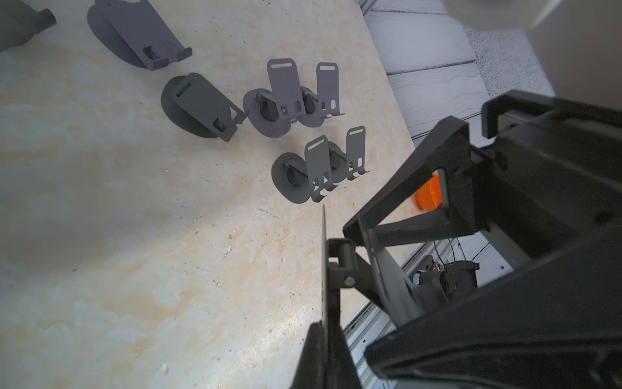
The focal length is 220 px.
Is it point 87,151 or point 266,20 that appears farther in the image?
point 266,20

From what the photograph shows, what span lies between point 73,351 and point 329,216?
0.328 m

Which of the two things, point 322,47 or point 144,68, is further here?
point 322,47

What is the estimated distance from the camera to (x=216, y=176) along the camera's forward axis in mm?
291

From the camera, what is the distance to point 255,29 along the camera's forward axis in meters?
0.393

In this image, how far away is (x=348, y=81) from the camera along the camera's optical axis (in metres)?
0.543

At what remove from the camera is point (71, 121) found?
216 mm

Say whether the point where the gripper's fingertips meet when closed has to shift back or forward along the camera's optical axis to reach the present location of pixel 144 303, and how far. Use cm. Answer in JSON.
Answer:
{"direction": "forward", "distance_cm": 12.3}

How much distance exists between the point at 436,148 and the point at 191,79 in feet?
1.021

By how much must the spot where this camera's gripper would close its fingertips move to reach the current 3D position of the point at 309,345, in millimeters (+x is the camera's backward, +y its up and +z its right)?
(20, 5, -3)

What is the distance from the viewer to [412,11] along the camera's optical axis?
634 millimetres

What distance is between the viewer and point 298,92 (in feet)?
1.111

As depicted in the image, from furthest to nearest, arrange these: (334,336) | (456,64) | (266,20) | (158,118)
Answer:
1. (456,64)
2. (266,20)
3. (158,118)
4. (334,336)

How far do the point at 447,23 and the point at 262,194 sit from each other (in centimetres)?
68.0

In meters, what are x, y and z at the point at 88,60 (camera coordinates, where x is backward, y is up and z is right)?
(-0.235, 0.148, -0.248)

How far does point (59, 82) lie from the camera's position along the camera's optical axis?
0.217 m

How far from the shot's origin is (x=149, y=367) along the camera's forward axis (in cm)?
21.0

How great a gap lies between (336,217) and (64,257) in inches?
13.31

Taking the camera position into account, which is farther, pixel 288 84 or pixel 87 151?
pixel 288 84

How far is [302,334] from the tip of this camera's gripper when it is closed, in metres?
0.252

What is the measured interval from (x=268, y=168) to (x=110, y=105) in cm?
18.8

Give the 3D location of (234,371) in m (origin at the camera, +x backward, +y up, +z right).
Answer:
(-0.252, -0.179, -0.098)

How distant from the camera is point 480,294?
0.064 metres

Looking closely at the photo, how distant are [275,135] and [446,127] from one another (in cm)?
30.1

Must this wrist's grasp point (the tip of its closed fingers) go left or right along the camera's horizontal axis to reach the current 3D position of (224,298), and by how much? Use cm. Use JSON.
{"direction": "left", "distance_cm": 11.4}

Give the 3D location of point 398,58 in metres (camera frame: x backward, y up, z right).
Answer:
(-0.685, 0.437, 0.254)

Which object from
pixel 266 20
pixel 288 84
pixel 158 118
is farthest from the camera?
pixel 266 20
